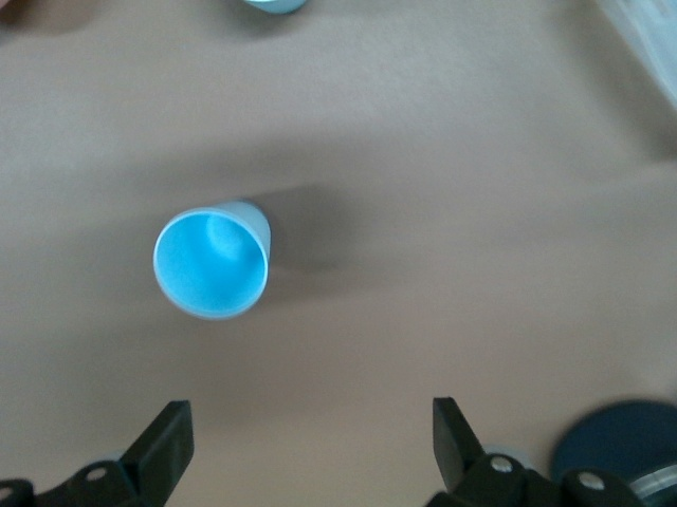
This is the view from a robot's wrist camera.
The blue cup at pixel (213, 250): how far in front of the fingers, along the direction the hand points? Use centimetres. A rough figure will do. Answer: Estimated 19 centimetres.
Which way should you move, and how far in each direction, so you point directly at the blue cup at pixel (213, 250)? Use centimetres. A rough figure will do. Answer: Slide 10 centimetres left and 4 centimetres up.
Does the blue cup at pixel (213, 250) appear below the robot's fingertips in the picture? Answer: No.
